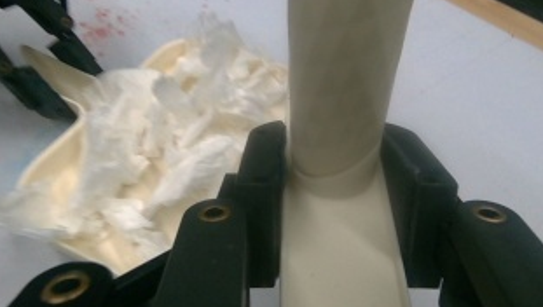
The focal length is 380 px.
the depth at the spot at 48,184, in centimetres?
Its depth is about 21.0 centimetres.
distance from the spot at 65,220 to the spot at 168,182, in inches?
About 2.1 inches apart.
